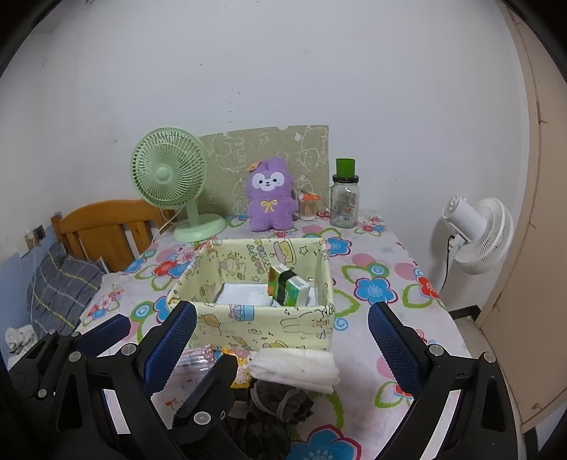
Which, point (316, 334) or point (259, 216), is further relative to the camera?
point (259, 216)

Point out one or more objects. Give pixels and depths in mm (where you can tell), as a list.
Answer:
- clear glass jar (344, 205)
- fuzzy plush toy (271, 195): 576 mm
- printed cloth-covered box (262, 324): 222 mm
- glossy wooden headboard (106, 226): 746 mm

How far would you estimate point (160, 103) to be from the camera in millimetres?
546

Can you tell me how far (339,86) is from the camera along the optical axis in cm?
51.7

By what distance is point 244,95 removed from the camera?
1.793 feet

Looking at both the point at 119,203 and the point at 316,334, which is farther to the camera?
the point at 119,203

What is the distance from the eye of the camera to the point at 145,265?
48.0 cm

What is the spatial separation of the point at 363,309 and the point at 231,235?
16.21 inches

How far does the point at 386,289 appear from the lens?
353mm

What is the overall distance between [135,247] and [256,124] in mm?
728

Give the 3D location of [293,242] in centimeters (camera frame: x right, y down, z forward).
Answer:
(1.9, 0.0, 33.9)

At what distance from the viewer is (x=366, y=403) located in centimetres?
18.5

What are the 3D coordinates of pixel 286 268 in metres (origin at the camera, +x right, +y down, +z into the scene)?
(0.007, 0.039, 0.335)

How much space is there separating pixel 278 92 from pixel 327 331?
63.5cm

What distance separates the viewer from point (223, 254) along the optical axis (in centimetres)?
35.8

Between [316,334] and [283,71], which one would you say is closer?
[316,334]

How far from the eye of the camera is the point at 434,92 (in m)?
0.471

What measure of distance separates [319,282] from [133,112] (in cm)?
83.5
